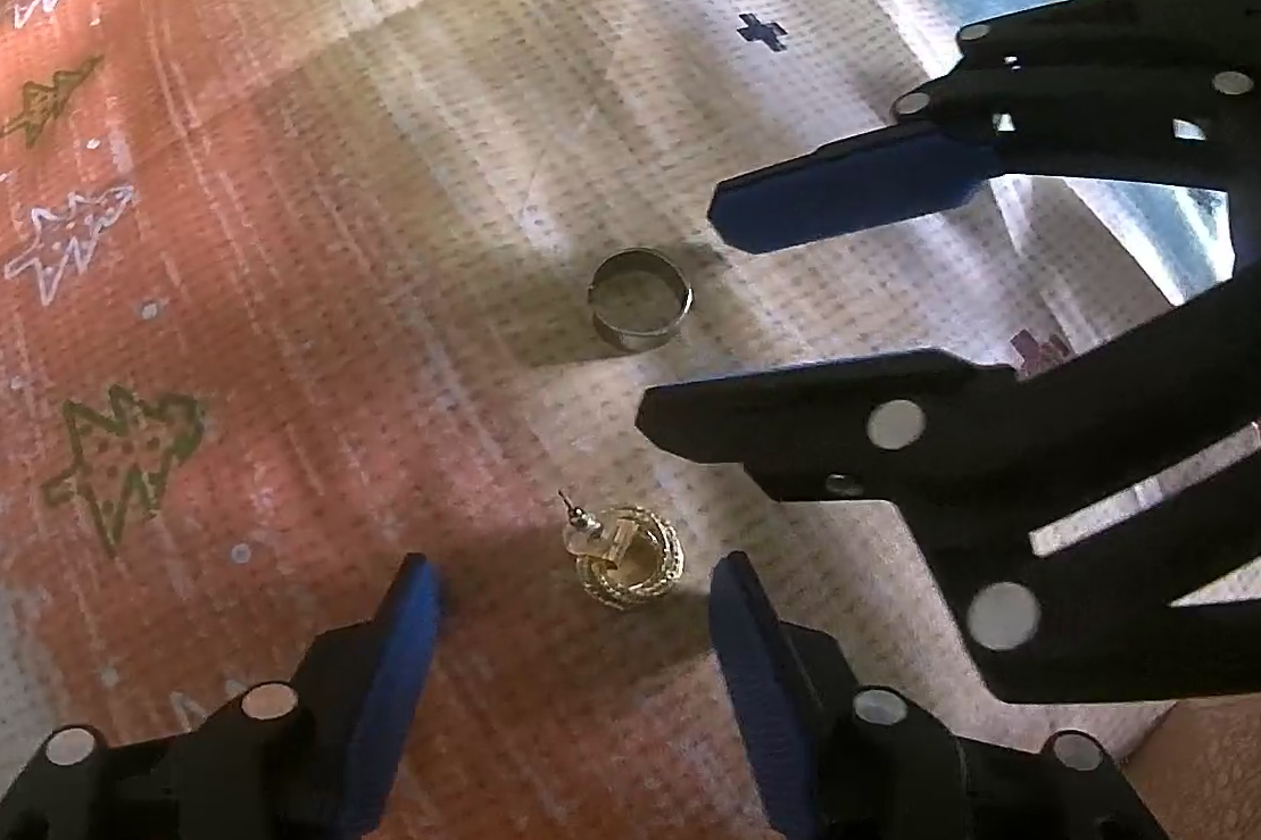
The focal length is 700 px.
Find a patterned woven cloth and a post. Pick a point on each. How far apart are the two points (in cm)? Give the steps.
Patterned woven cloth: at (290, 291), depth ~ 13.9 cm
Post: at (625, 558), depth ~ 12.3 cm
Gap across the image ~ 8.6 cm
Depth gap = 13.9 - 12.3 = 1.6 cm
Distance = sqrt(gap across the image**2 + depth gap**2) = sqrt(8.6**2 + 1.6**2) = 8.7 cm
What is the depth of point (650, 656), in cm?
11.7
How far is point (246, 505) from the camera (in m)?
0.123
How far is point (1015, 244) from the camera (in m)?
0.154
